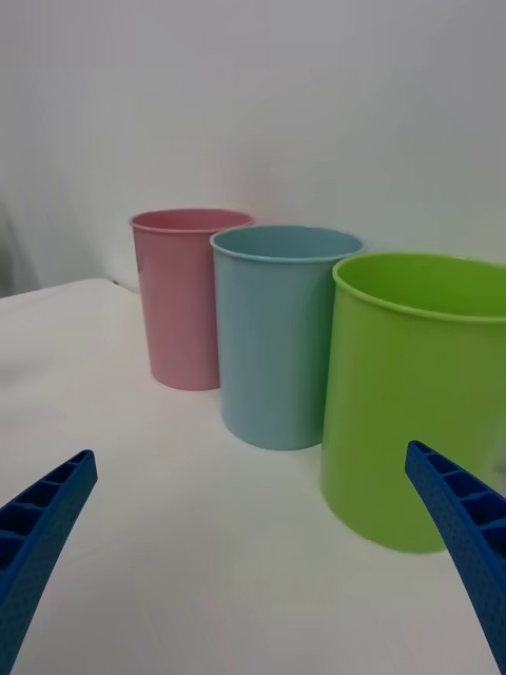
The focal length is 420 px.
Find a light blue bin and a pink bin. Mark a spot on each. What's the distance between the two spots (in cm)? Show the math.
Light blue bin: at (274, 303), depth ≈ 39.2 cm
Pink bin: at (174, 261), depth ≈ 49.3 cm
Offset in the image plane ≈ 12.7 cm
Depth offset = 49.3 − 39.2 = 10.1 cm
Distance = √(offset in the image plane² + depth offset²) = √(12.7² + 10.1²) = 16.2 cm
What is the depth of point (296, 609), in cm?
30.9
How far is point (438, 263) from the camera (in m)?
0.38
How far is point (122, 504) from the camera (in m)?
0.40
